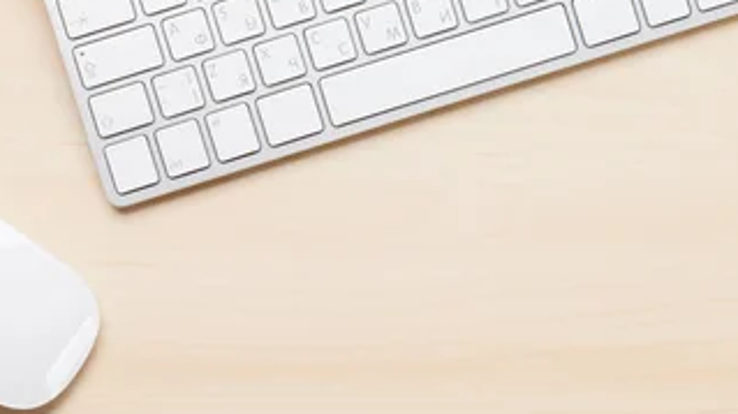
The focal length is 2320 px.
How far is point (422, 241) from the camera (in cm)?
85.9
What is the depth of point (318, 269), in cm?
85.9
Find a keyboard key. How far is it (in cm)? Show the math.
Pixel: (449, 65)
Opposite edges: (327, 105), (570, 28)
Span in the image = sqrt((570 - 327)^2 + (105 - 28)^2) = 255 px
True span ≈ 9.3 cm
Distance = focal length * true span / span in the image = 2320 * 9.3 / 255 = 84.6 cm
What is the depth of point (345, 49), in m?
0.843
